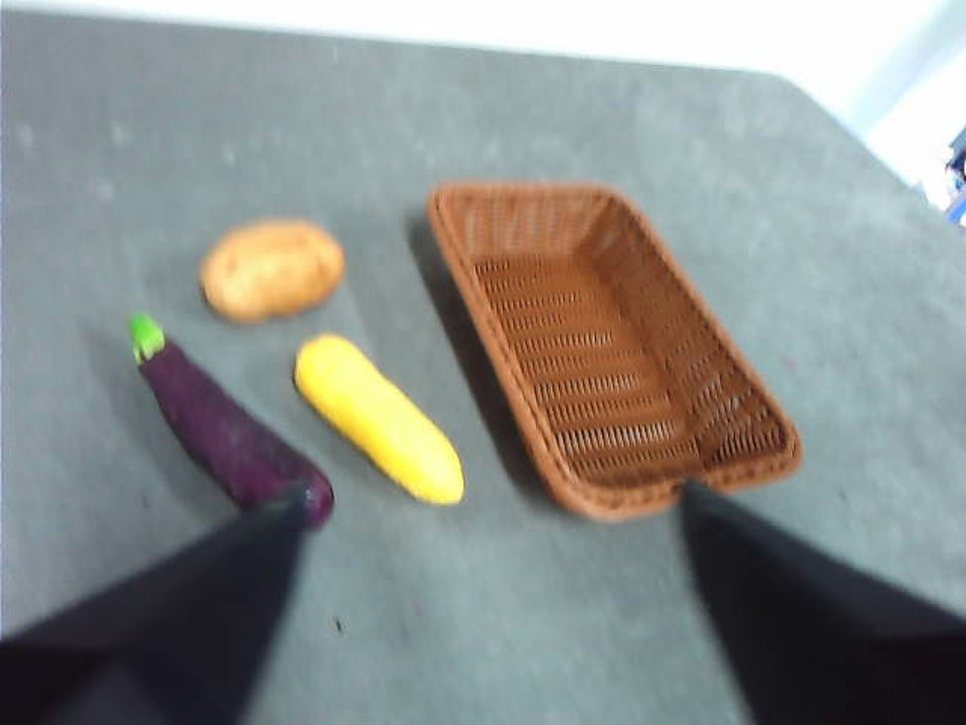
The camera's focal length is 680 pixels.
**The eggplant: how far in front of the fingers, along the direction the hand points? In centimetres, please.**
21.9

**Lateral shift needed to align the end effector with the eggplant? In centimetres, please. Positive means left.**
14.3

